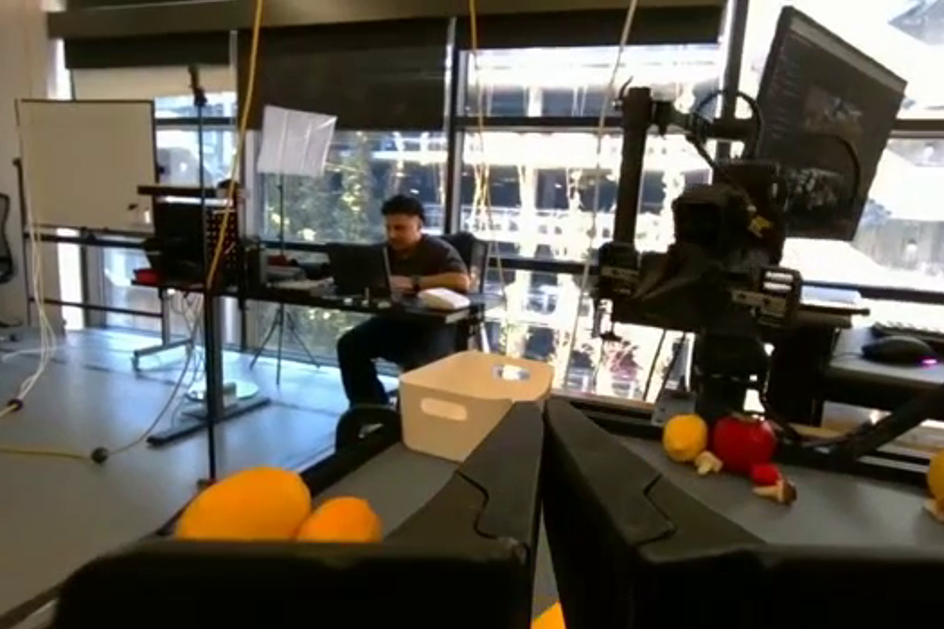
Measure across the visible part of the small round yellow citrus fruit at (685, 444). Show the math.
Physical size ≈ 5.1 cm
Endpoints: (685, 416), (685, 460)
Size in the image = 460 - 416 = 44 px
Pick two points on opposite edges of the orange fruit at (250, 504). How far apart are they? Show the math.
Physical size ≈ 8.2 cm
Endpoints: (189, 504), (310, 504)
Size in the image = 310 - 189 = 121 px
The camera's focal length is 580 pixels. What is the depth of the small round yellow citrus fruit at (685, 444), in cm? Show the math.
Depth = focal length · physical size / size in the image = 580 · 5.1 / 44 = 67.2 cm
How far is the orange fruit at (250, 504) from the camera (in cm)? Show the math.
Depth = focal length · physical size / size in the image = 580 · 8.2 / 121 = 39.3 cm
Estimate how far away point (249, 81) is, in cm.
354.0
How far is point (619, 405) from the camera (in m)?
0.843
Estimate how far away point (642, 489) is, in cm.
6.9
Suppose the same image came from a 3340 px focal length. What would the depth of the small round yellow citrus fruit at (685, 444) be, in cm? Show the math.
Depth = focal length · physical size / size in the image = 3340 · 5.1 / 44 = 387.1 cm
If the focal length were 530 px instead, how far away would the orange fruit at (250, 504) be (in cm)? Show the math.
Depth = focal length · physical size / size in the image = 530 · 8.2 / 121 = 35.9 cm
